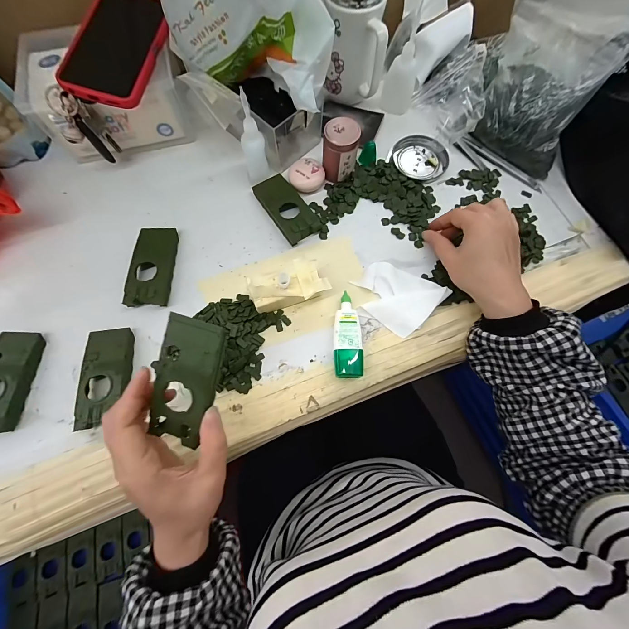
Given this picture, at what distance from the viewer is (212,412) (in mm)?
229

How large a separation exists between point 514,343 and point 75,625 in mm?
779

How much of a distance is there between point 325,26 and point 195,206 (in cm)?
24.6

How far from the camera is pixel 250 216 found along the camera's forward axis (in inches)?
14.96

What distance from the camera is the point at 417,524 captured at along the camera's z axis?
0.219 m

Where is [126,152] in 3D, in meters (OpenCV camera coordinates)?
(-0.269, -0.232, 0.403)

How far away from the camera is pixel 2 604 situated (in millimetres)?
462

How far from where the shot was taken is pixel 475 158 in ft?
1.348

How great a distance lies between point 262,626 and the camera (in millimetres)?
193

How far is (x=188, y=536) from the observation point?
0.222 meters

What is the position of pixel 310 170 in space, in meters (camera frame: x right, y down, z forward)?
(-0.006, -0.192, 0.375)

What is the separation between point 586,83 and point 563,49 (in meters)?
0.059

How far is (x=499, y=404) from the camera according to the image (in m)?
0.331

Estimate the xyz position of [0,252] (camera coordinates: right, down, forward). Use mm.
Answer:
(-401, -79, 360)

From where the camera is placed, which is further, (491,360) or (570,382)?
(491,360)

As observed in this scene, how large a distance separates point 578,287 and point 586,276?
2.2cm

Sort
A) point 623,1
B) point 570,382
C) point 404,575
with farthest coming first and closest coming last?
point 623,1 > point 570,382 > point 404,575

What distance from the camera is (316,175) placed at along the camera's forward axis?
0.376 meters

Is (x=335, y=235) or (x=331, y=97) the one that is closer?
(x=335, y=235)

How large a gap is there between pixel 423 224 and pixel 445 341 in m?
0.159

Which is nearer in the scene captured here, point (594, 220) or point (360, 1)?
point (360, 1)

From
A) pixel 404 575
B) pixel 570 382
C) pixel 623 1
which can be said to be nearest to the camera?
pixel 404 575

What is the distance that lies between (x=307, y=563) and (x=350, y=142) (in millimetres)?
424
